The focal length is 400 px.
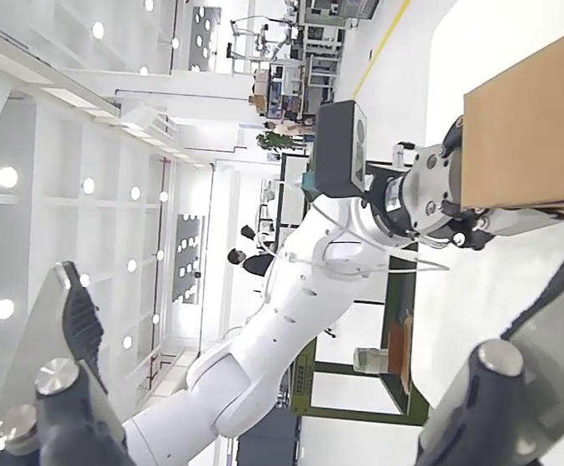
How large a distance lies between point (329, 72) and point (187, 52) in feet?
9.09

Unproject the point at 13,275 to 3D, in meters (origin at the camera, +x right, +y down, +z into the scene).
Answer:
(-2.957, 0.458, 4.379)

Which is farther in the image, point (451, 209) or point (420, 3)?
point (420, 3)

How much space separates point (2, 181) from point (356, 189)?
5.22 meters

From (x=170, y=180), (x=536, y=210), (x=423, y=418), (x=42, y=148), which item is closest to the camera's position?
(x=536, y=210)

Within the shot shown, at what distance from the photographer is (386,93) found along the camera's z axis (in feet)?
9.43

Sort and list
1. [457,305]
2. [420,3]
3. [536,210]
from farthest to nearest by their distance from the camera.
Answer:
[420,3] → [457,305] → [536,210]

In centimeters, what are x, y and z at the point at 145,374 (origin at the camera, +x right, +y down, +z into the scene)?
(-221.4, 228.4, 642.4)

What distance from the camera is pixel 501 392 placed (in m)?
0.07

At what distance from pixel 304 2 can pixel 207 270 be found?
4.18m

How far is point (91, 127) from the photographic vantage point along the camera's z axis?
17.946 ft

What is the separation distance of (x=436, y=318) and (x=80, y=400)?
565 millimetres

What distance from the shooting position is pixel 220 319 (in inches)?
247.01

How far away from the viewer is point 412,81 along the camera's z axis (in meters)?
2.35

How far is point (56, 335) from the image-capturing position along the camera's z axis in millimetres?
94

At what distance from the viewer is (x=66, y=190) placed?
5075 millimetres

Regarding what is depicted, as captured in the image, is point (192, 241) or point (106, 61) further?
point (192, 241)

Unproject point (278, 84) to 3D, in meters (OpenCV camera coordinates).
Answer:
(-0.062, -1.844, 4.923)

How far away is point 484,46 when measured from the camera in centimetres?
46.2

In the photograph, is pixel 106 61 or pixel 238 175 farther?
pixel 238 175

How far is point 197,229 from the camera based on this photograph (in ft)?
21.88

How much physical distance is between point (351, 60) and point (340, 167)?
4.31 metres

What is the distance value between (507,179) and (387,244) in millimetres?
175
